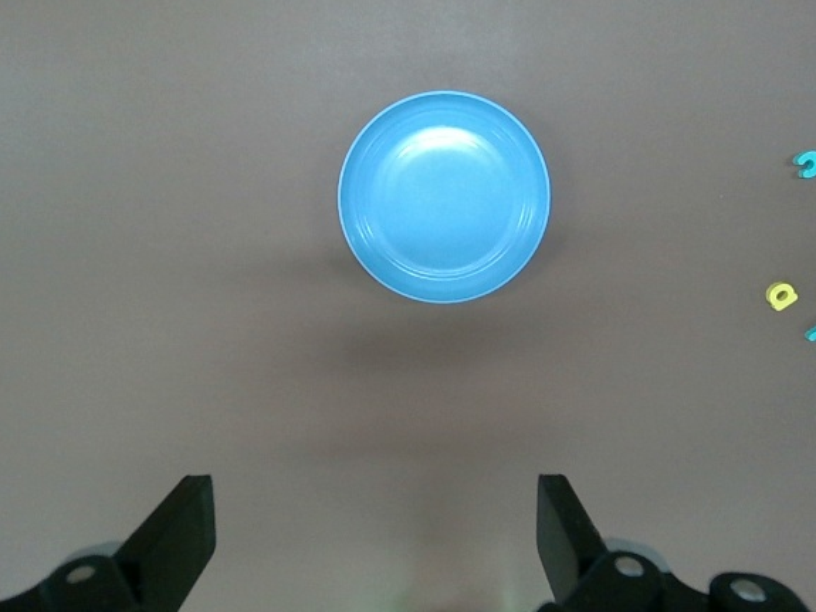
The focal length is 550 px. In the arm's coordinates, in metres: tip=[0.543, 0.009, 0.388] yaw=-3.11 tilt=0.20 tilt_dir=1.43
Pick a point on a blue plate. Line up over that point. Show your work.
Blue plate: at (443, 186)
Spot straight below the gripper: (413, 230)
Offset right in the picture ≈ 0.029 m
Offset up in the picture ≈ 0.041 m
Picture right, in the arm's axes = (cos(yaw), sin(yaw)) = (cos(-3.11), sin(-3.11)) = (-1.000, -0.032)
Picture up, in the arm's axes = (-sin(yaw), cos(yaw)) = (0.032, -1.000)
Move = offset right × picture right + offset up × picture up = 0.029 × (-1.000, -0.032) + 0.041 × (0.032, -1.000) = (-0.028, -0.042) m
Target = tip + move = (0.543, 0.009) + (-0.028, -0.042) = (0.515, -0.033) m
Distance to move = √((-0.028)² + (-0.042)²) = 0.050 m
Lined up before moving (within 0.02 m)? 0.050 ≥ 0.02, so no
